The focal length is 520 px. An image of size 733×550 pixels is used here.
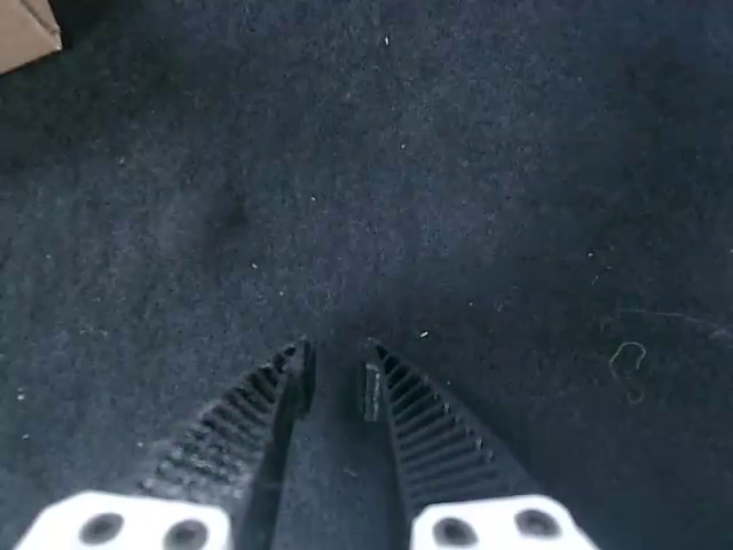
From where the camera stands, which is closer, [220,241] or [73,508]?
[73,508]

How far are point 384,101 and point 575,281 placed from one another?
0.073m

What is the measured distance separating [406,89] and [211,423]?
0.106 metres

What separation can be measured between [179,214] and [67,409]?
0.057 meters

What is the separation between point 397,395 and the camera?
11.1 centimetres

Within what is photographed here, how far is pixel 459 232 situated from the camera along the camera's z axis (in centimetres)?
14.0

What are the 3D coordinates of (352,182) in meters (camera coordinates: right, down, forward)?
(-0.002, -0.024, 0.142)

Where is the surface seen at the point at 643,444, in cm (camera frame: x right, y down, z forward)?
(7.0, 4.3, 12.9)

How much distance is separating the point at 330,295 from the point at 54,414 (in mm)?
75

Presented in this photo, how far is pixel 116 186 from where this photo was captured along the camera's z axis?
0.145 metres

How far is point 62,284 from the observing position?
13.6 cm

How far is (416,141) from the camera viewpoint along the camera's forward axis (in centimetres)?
14.4

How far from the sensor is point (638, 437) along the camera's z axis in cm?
12.9

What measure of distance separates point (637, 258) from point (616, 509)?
0.206 feet

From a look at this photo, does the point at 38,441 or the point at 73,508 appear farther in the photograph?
the point at 38,441

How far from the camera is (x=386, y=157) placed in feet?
0.471

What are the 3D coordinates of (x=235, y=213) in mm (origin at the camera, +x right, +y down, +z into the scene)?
(-34, -15, 141)

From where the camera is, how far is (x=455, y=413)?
10.3cm

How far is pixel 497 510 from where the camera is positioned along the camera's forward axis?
0.077 m

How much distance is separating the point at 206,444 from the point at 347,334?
0.169 ft

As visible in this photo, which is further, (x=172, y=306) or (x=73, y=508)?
(x=172, y=306)
